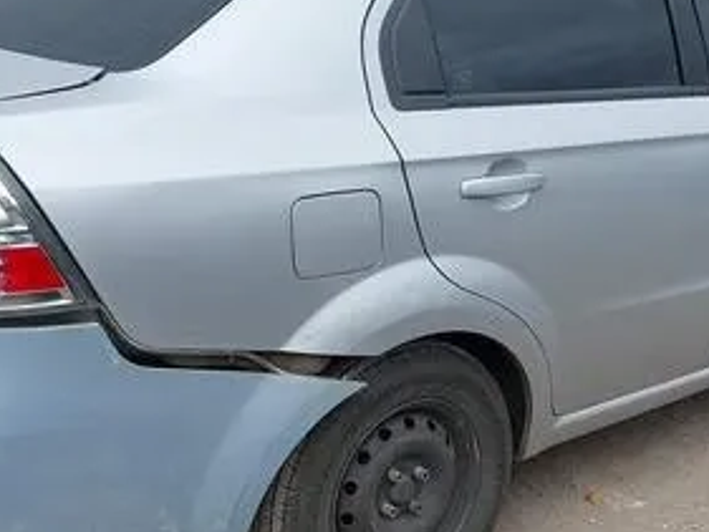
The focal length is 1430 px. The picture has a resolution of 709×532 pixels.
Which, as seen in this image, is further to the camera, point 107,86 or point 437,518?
point 437,518

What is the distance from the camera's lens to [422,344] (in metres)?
3.10

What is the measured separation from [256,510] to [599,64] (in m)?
1.38

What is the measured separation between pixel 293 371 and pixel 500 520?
3.79ft

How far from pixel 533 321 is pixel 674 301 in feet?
1.80

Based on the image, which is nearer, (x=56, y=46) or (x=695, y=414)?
(x=56, y=46)

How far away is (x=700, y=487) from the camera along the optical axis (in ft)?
13.1

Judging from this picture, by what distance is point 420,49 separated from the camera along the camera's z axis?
309 cm

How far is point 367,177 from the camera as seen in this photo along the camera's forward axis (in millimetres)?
2887

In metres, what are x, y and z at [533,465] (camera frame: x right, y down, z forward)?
(0.52, 0.58, 4.13)

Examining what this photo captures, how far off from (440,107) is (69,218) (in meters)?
0.89

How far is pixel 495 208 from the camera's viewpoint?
3.13m

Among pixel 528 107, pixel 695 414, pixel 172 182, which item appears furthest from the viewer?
pixel 695 414

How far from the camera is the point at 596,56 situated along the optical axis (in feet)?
11.4

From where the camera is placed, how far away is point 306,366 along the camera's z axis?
2862 mm

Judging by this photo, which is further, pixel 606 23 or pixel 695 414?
pixel 695 414

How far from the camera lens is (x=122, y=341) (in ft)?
8.68

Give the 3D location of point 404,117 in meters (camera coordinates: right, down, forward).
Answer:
(0.11, -0.31, 3.00)

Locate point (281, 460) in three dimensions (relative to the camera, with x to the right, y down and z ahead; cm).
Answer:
(-14, 39, 286)

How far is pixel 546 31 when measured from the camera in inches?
133

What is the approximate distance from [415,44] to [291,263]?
0.61 metres

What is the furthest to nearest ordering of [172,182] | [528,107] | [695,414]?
1. [695,414]
2. [528,107]
3. [172,182]

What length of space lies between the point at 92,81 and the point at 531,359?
3.92 feet
